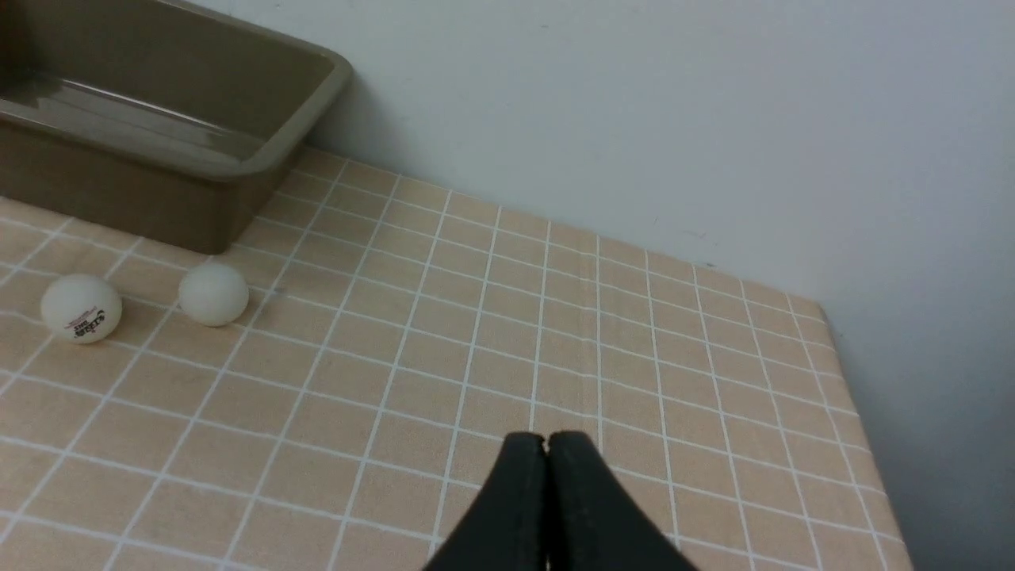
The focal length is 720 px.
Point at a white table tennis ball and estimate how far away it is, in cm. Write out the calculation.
Location: (82, 306)
Opposite edges: (81, 274), (81, 343)
Size in the image = 343 - 274 = 69 px
True size ≈ 3.9 cm
Depth = focal length * true size / size in the image = 720 * 3.9 / 69 = 40.7 cm
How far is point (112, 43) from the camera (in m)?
0.59
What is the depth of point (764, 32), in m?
0.55
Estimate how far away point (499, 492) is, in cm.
9.3
